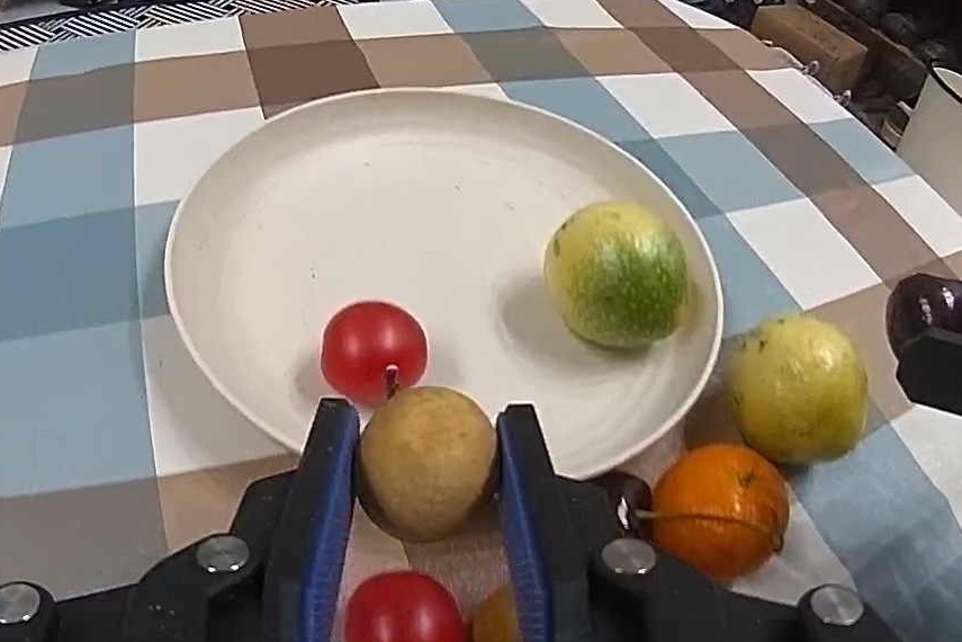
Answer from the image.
Prompt: To separate the large green-yellow fruit @ x=616, y=267 from the yellow-green fruit @ x=797, y=380 by inserting the gripper between them, on which side of the yellow-green fruit @ x=797, y=380 does it enter in the image, left or right?
Response: Left

Prompt: If you cropped rows off the top of the photo one at a time, which of the yellow-green fruit @ x=797, y=380 or the large green-yellow fruit @ x=616, y=267 would disappear first?
Response: The large green-yellow fruit

Prompt: If you're looking at the large green-yellow fruit @ x=616, y=267 in the image and want to look at the yellow-green fruit @ x=797, y=380 next, which way do you shift your gaze, right or left?
Response: Right

